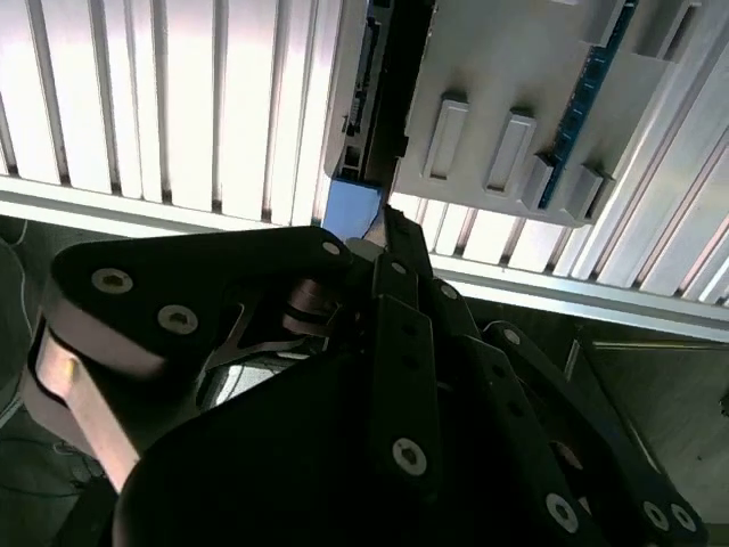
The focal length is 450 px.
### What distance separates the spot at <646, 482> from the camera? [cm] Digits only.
8.6

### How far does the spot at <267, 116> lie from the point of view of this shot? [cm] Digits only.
31.9

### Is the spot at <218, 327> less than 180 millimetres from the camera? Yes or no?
Yes

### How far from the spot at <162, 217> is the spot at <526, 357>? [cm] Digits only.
33.3

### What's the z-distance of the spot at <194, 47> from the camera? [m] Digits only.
0.298

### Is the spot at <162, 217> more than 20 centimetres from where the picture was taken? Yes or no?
Yes

